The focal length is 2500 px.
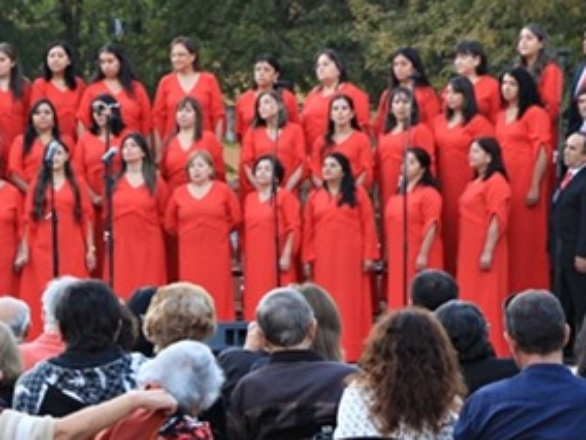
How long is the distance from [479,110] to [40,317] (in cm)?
350

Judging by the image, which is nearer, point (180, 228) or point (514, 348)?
point (514, 348)

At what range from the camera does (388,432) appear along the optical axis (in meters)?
8.27

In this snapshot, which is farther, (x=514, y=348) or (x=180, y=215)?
(x=180, y=215)

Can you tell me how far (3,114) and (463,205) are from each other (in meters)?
3.49

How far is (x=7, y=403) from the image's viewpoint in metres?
8.99

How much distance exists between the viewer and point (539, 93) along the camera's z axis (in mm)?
17791

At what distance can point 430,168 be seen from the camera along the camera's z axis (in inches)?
697

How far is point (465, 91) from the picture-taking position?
58.0ft

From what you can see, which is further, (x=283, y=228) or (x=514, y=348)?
(x=283, y=228)

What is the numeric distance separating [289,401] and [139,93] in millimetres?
9881

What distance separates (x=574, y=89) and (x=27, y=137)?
3.90 m

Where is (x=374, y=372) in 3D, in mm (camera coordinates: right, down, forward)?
(268, 504, 8280)

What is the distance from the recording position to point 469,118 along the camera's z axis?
17796 mm

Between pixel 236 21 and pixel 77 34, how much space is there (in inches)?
284

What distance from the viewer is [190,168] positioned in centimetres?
1769

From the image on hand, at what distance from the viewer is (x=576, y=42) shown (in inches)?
974

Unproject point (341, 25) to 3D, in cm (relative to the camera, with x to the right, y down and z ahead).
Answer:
(57, -227, 2936)

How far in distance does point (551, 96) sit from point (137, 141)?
2971 mm

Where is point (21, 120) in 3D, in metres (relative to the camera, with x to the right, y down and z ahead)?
(-2.00, -0.73, 18.43)

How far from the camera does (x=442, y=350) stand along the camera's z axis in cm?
828
